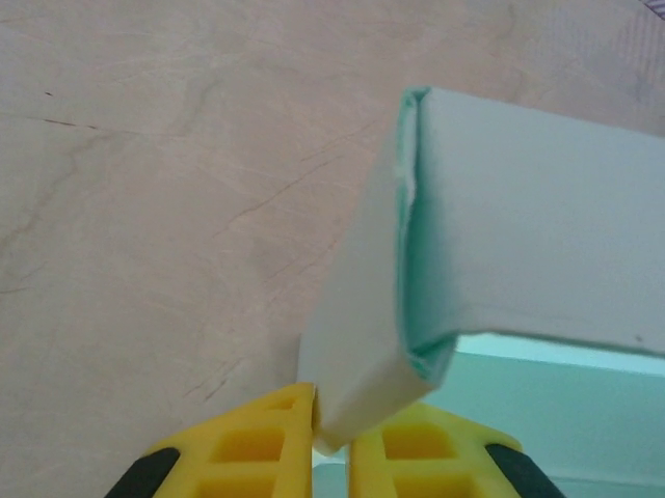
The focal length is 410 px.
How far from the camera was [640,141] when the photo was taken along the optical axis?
0.064m

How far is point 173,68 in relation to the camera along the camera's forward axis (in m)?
0.183

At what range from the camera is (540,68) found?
0.297 m

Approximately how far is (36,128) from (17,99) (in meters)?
0.016

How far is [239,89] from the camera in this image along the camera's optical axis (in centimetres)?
18.9

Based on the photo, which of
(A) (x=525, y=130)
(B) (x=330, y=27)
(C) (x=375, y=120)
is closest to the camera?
(A) (x=525, y=130)

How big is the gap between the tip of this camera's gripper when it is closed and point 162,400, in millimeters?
55

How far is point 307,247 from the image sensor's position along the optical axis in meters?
0.159

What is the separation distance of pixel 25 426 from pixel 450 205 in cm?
12.0

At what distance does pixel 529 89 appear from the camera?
0.906 feet

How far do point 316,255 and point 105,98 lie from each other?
10.7cm

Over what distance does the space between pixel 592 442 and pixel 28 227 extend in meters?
0.213

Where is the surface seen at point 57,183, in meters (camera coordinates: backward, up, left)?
(-0.140, 0.023, 0.093)

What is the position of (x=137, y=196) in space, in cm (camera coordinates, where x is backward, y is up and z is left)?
(-14.7, 1.9, 6.8)

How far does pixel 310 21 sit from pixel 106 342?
20.5 centimetres

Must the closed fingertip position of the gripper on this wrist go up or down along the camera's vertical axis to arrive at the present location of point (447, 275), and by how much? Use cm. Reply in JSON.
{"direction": "up", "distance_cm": 3.2}

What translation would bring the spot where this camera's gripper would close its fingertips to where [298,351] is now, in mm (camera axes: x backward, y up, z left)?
(-45, 1, 10)

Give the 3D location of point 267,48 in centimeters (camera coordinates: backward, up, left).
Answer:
(-21.0, 10.5, 3.1)

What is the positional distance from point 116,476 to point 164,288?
0.179ft

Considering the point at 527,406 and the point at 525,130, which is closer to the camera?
the point at 525,130

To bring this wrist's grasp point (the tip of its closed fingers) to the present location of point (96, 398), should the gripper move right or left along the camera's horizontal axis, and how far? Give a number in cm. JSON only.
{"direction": "left", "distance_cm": 6.5}

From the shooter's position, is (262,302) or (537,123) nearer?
(537,123)

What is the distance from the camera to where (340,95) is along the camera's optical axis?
20.9 centimetres

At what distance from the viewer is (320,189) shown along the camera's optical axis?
17.5cm

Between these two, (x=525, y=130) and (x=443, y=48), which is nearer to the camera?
(x=525, y=130)

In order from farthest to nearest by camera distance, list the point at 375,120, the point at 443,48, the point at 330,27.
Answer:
1. the point at 443,48
2. the point at 330,27
3. the point at 375,120

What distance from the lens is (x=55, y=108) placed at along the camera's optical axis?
15.4 centimetres
